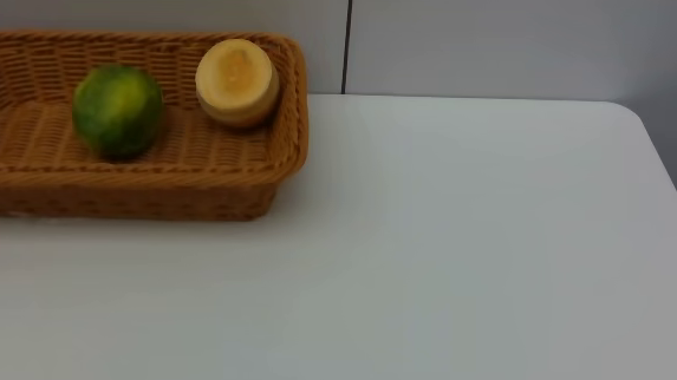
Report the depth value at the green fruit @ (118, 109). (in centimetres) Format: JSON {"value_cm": 53.7}
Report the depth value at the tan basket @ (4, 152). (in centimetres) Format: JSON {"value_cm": 58.1}
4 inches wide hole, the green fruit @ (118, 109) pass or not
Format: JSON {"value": true}
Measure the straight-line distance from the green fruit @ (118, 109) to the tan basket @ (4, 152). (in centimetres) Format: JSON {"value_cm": 11.5}
